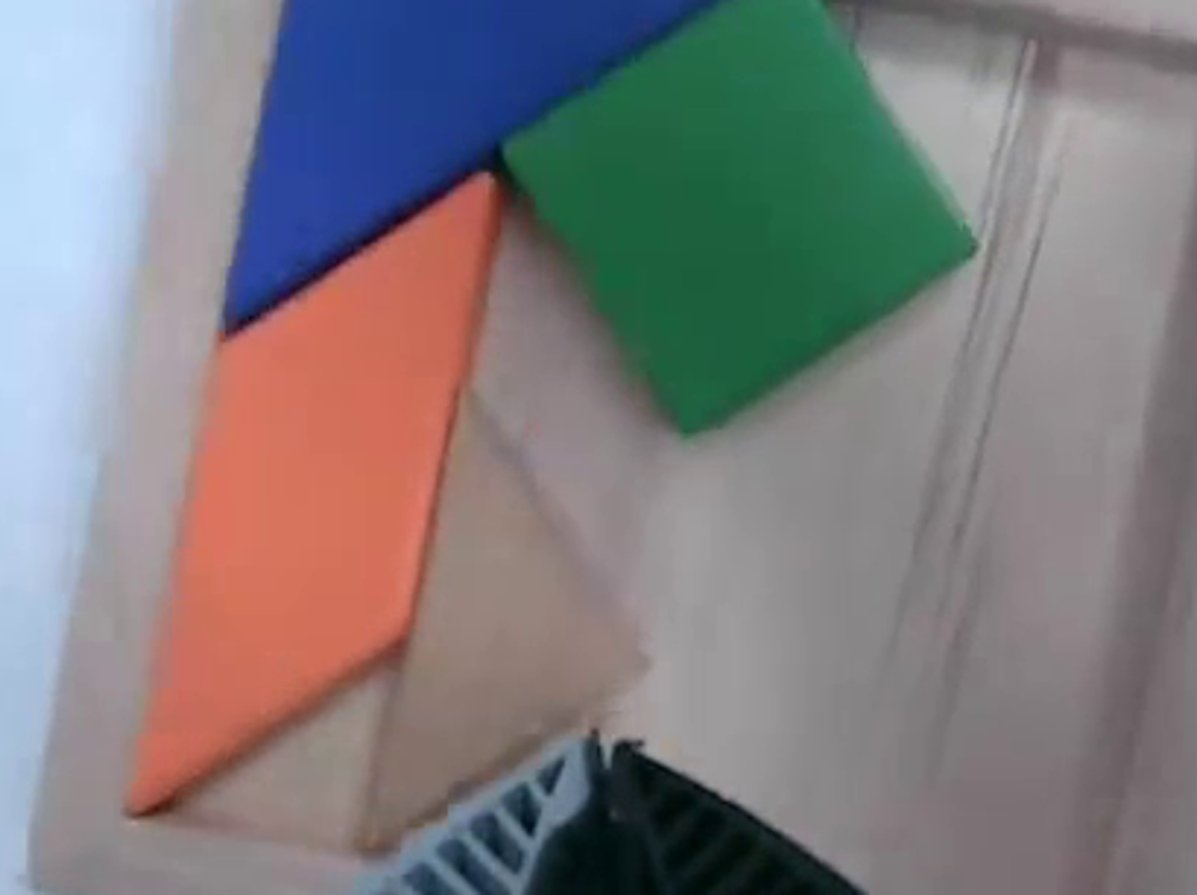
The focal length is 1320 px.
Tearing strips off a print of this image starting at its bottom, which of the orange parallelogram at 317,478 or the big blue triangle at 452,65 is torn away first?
The orange parallelogram.
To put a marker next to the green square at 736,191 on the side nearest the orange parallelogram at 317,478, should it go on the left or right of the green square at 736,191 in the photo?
Left.
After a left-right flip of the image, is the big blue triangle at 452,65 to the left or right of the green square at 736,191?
Right.
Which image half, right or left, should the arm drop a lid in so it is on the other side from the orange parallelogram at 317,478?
Right.
